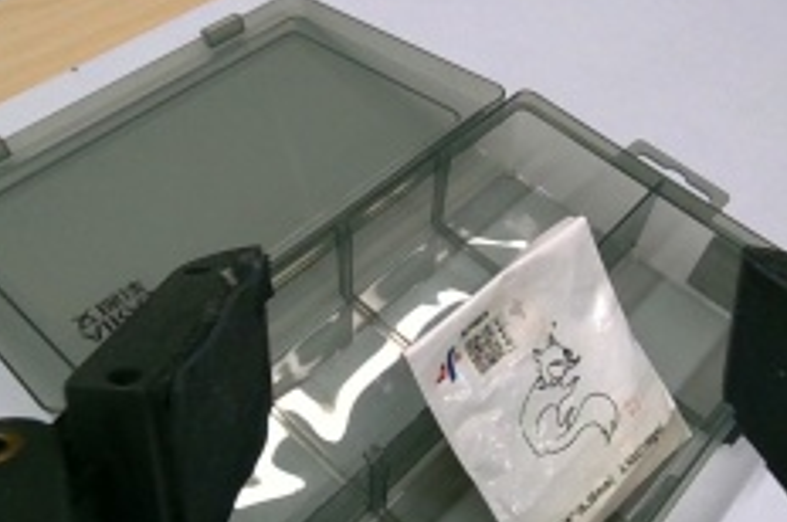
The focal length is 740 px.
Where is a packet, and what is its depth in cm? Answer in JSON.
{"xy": [547, 394], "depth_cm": 22.1}
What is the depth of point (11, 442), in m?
0.069
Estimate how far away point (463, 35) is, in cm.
36.7
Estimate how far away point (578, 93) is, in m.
0.349
